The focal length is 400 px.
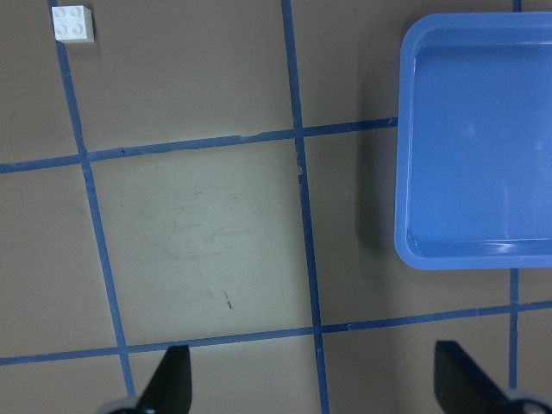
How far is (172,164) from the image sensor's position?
1.472 ft

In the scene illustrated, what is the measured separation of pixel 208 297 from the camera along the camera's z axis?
0.481 metres

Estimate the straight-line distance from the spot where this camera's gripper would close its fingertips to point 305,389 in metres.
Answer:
0.387

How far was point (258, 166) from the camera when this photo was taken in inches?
17.71

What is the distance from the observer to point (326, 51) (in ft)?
1.396

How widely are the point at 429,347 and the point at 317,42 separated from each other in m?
0.384

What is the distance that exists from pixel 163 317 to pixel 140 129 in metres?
0.224

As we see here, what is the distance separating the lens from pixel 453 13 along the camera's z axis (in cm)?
39.1

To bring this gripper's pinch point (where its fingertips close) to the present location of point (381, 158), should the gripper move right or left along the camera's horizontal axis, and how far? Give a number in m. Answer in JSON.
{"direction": "right", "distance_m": 0.103}

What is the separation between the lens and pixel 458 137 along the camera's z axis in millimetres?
443

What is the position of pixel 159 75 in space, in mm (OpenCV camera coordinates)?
(-128, -143, 430)

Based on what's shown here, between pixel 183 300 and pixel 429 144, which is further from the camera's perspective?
pixel 183 300

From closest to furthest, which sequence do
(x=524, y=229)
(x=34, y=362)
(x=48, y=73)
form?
(x=48, y=73), (x=524, y=229), (x=34, y=362)

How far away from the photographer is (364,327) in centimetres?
49.0

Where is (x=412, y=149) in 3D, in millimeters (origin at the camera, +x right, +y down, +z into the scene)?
(149, -65, 443)

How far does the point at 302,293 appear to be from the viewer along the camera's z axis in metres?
0.481

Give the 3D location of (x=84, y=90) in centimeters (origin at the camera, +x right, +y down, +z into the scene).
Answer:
(-20.9, -12.8, 43.2)

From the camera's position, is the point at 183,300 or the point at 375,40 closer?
the point at 375,40

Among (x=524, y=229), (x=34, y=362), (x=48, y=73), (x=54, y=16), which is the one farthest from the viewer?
(x=34, y=362)

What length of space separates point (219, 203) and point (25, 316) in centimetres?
27.7

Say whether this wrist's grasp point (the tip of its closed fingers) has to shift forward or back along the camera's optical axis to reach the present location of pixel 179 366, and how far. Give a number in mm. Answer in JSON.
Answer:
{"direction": "back", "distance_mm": 28}

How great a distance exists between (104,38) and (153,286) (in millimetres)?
281

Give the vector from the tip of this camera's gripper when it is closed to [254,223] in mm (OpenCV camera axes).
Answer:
(-39, -40, 303)

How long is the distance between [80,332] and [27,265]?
10.2 centimetres

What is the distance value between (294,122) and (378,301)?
235 millimetres

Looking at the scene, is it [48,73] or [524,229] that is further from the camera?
[524,229]

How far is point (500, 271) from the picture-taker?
1.561 feet
